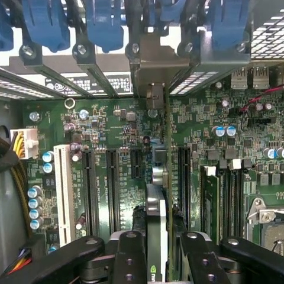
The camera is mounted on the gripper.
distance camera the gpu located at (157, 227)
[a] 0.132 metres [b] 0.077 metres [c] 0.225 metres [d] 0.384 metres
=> a
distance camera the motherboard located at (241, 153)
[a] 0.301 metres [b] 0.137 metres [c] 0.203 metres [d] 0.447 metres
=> c
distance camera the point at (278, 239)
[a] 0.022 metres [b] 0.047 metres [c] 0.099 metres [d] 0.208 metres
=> d
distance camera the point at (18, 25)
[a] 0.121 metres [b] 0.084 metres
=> b
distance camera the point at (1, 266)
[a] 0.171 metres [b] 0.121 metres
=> a
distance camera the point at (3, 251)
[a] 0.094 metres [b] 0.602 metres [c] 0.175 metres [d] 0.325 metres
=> c
